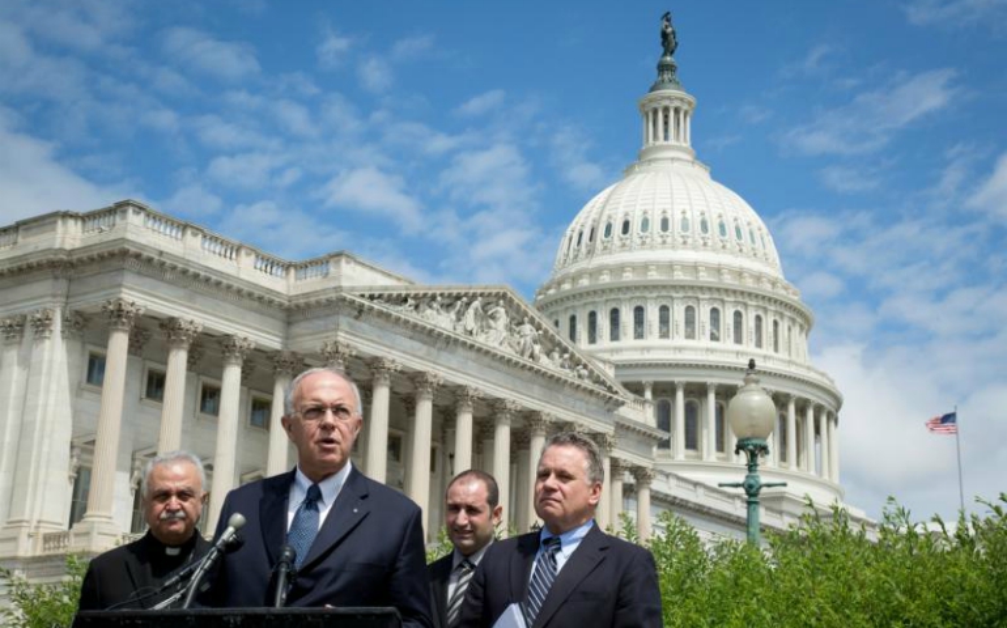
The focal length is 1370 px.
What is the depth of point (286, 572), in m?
7.10
